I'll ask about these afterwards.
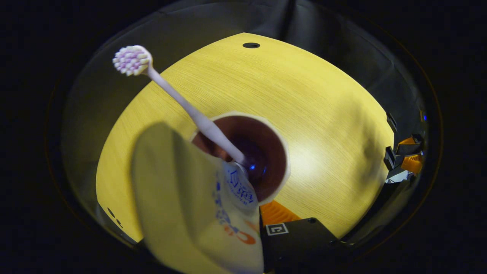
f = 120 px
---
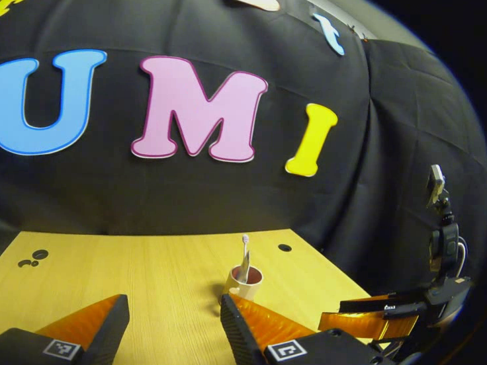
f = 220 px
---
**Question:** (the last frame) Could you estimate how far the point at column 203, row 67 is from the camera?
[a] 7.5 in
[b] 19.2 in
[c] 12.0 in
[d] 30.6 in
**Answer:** [b] 19.2 in

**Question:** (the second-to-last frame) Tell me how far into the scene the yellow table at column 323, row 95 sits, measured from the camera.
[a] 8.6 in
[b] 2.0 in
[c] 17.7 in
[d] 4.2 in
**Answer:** [a] 8.6 in

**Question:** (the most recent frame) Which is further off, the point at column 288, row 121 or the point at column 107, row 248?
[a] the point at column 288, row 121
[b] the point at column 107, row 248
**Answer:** [a] the point at column 288, row 121

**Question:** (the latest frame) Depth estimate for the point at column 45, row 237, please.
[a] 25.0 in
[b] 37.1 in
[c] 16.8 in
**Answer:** [c] 16.8 in

